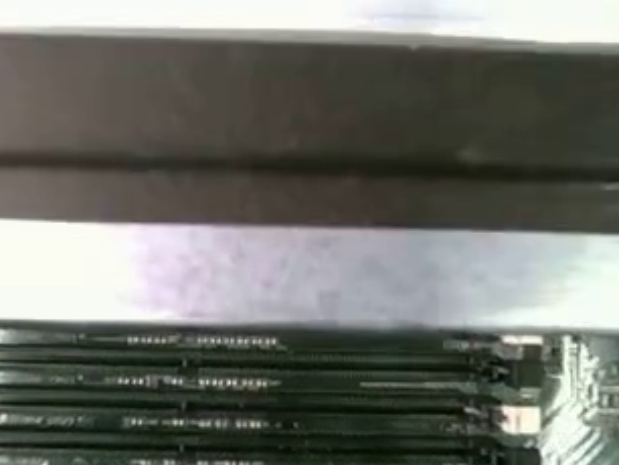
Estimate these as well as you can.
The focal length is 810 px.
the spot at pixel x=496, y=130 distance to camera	0.05 m.
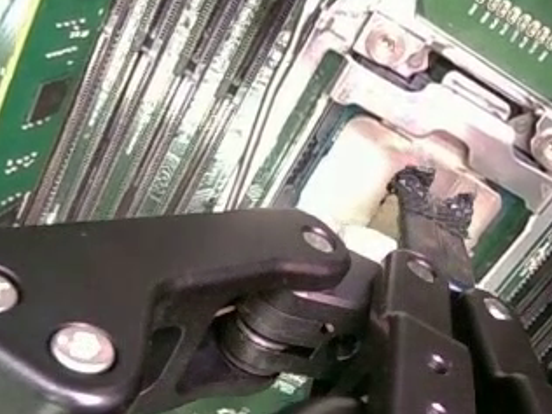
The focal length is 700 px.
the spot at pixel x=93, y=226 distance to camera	0.09 m.
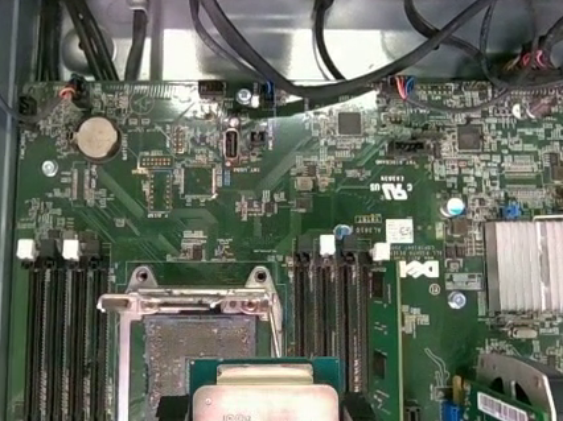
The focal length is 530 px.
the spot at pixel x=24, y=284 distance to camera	0.24 m.
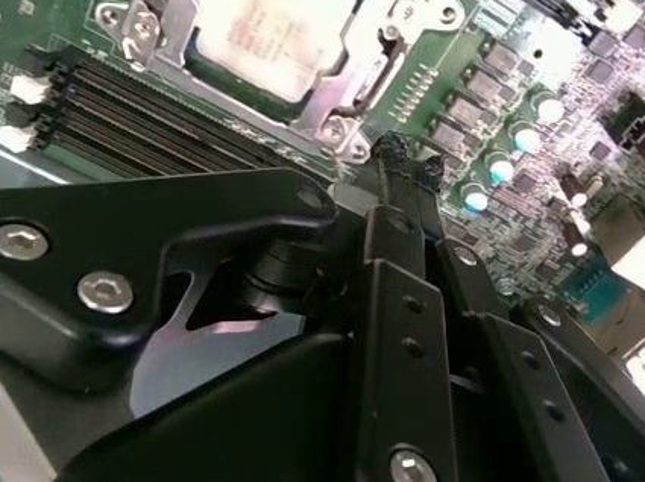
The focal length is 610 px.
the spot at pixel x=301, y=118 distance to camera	0.20 m.
